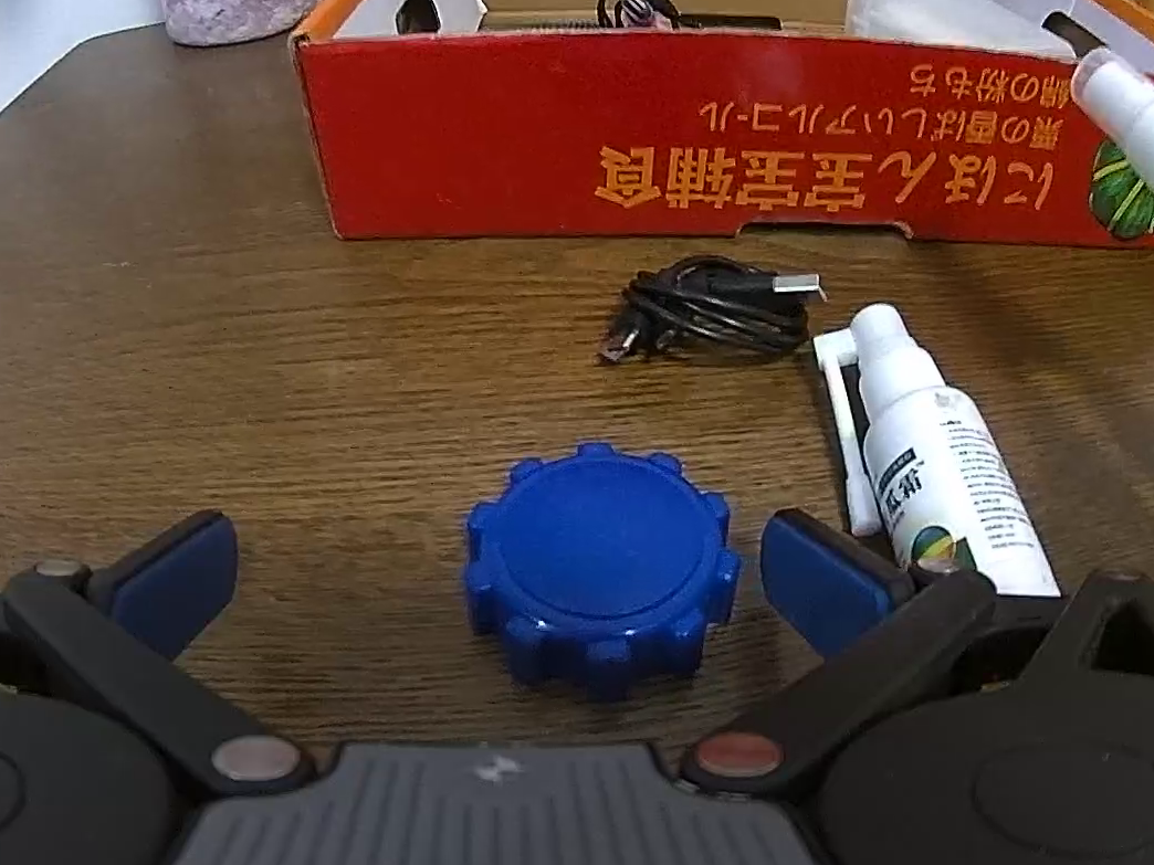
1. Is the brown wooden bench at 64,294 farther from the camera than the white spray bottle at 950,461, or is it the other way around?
The brown wooden bench.
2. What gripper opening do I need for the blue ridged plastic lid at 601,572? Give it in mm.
51 mm.
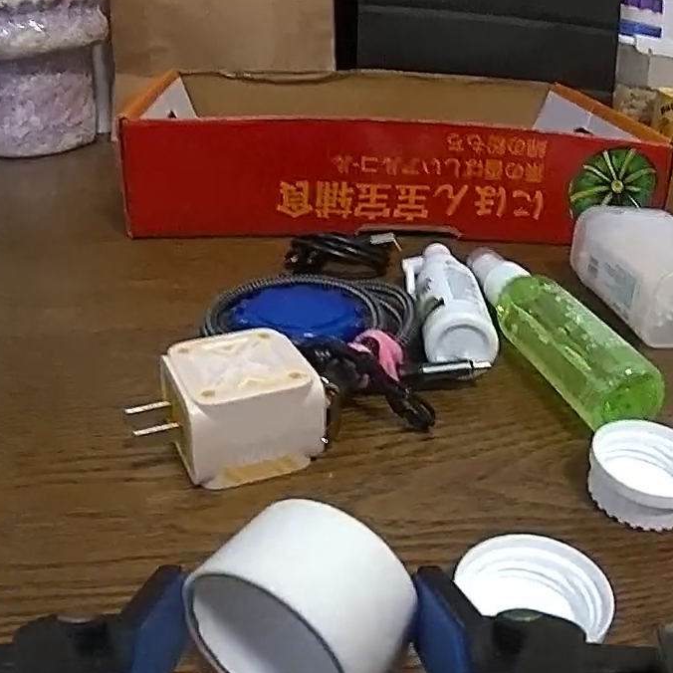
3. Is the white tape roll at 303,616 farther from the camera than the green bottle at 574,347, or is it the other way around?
The green bottle.
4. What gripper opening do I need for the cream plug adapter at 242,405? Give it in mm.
49 mm.
